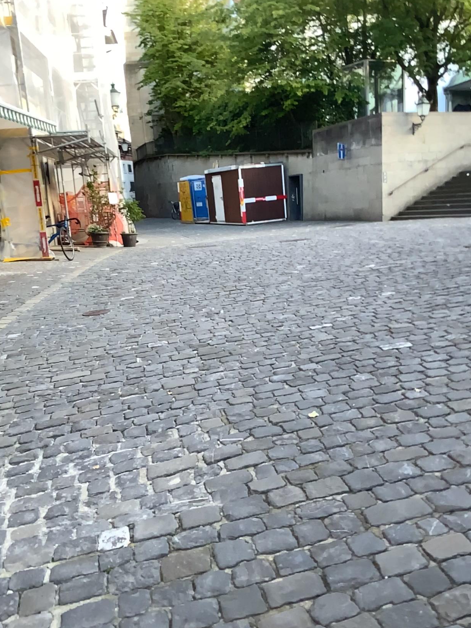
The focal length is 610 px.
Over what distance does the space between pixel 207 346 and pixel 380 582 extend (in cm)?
308

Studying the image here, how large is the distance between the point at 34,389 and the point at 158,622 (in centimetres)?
273

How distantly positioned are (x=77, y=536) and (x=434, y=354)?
2526 millimetres

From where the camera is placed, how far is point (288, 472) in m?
2.67

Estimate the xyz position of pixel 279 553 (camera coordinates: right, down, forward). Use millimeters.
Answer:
(152, 833, 2115)

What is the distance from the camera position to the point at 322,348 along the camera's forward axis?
443 cm

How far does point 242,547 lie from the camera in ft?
7.16

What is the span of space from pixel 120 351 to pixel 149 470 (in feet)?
7.19

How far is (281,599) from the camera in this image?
189cm

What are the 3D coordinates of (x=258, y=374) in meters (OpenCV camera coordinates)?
(0.16, 0.40, 4.02)

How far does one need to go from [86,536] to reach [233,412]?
123cm

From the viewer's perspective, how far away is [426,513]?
2223 mm

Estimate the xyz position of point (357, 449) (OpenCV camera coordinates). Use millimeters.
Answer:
(558, 624, 2792)

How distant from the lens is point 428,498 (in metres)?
2.31

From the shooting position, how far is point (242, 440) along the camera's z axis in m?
3.06

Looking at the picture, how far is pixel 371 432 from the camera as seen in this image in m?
2.95

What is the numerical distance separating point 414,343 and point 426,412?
1.24 metres

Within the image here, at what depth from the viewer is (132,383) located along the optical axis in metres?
4.17

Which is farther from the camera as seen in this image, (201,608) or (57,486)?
(57,486)
